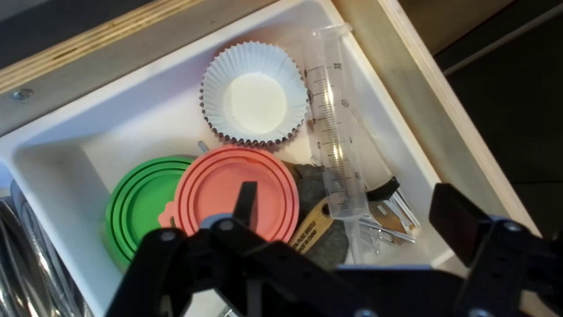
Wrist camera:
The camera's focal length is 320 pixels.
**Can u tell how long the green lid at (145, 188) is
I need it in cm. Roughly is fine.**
8

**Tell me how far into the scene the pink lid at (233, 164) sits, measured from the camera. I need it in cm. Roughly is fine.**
24

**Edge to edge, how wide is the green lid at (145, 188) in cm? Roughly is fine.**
4

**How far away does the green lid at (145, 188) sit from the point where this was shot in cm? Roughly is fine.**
24

